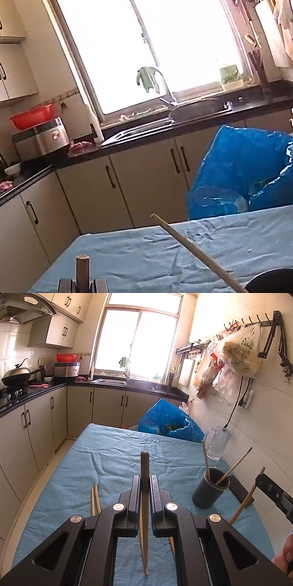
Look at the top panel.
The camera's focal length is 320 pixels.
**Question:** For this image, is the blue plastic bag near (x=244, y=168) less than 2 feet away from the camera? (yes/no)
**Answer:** No

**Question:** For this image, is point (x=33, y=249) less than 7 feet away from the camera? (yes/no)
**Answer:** Yes

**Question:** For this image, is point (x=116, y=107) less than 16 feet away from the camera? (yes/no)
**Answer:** Yes

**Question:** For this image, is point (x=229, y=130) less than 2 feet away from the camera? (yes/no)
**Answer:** No

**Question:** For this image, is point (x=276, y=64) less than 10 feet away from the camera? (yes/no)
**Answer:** Yes

